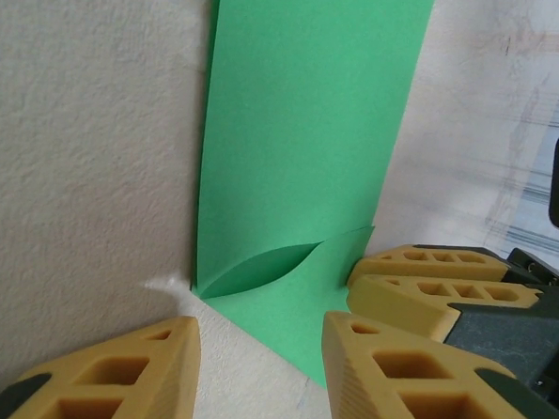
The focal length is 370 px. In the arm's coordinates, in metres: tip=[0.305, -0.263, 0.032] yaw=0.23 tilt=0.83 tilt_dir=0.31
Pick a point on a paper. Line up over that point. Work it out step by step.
Paper: at (316, 51)
Going straight down, the gripper lands at: (220, 303)
Gap right in the image ≈ 0.036 m
Gap up in the image ≈ 0.066 m
Image right, in the arm's axes = (cos(yaw), sin(yaw)) = (cos(0.23), sin(0.23)) = (0.974, 0.228)
Image up, in the arm's axes = (-sin(yaw), cos(yaw)) = (-0.228, 0.974)
Move = gap right * image right + gap up * image up = 0.036 * (0.974, 0.228) + 0.066 * (-0.228, 0.974) = (0.020, 0.072) m
Target = tip + move = (0.305, -0.263) + (0.020, 0.072) = (0.325, -0.191) m
Length of the move = sqrt(0.020^2 + 0.072^2) = 0.075 m
Lined up already (within 0.02 m)? 0.075 >= 0.02, so no
